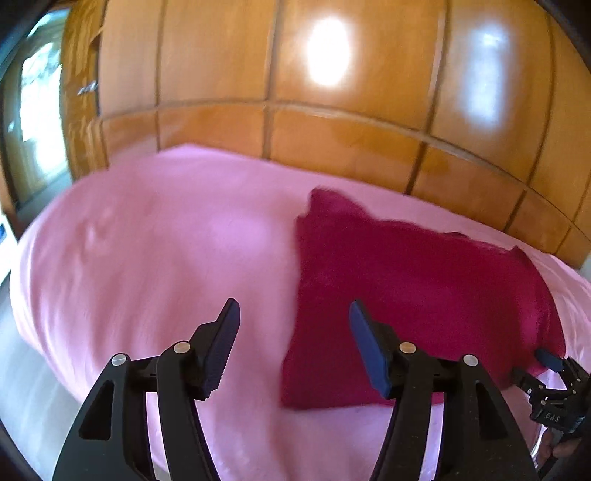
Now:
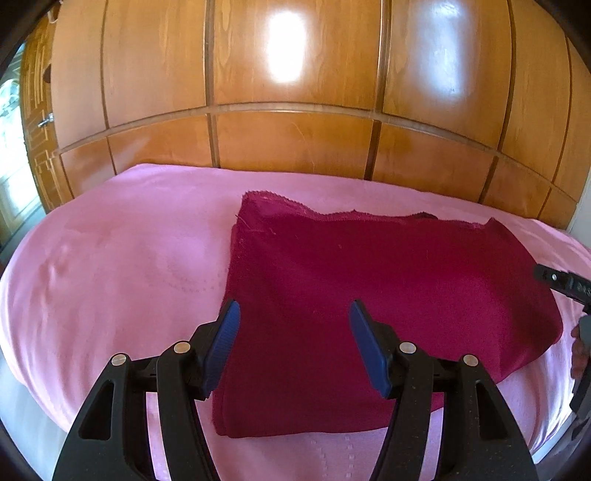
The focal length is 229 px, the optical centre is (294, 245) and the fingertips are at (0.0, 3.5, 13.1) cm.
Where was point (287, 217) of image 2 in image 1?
[347, 216]
